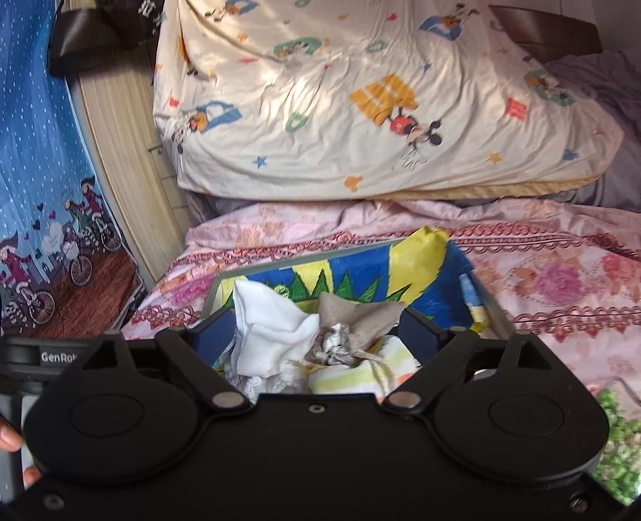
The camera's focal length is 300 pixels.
How far does pixel <189, 437> lie from the point of view of this shot?
44 millimetres
From the camera's point of view, which is nearer: pixel <143, 427> or pixel <125, 322>?
pixel <143, 427>
What depth would a depth sensor at the camera report for pixel <125, 461>?
35 millimetres
